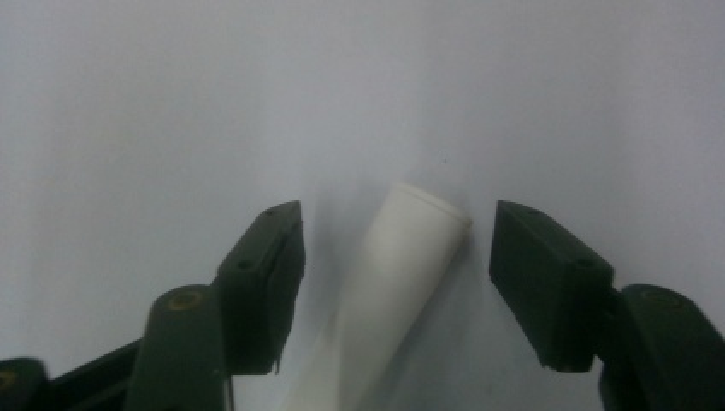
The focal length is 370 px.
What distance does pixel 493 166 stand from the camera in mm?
122

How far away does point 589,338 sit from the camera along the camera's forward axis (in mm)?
71

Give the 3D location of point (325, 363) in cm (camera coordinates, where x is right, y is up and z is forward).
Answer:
(-1.1, -4.7, 11.0)

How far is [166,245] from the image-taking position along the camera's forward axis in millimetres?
129

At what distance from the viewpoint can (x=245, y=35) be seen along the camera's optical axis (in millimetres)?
132

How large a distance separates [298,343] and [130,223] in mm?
73

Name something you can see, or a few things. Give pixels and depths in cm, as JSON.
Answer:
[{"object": "white tube", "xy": [389, 290], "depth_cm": 10.4}]

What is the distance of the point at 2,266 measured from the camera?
13.3cm

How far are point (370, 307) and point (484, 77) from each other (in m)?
0.083

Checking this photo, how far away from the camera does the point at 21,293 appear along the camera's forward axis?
13.1 cm

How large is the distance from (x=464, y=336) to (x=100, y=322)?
125 mm

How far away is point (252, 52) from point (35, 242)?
0.340 ft

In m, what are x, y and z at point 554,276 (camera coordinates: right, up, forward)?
(0.037, -0.014, 0.071)

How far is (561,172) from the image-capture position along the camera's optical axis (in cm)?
12.0

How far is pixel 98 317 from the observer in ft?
0.423

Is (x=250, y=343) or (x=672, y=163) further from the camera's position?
(x=672, y=163)

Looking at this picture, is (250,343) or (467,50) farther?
(467,50)
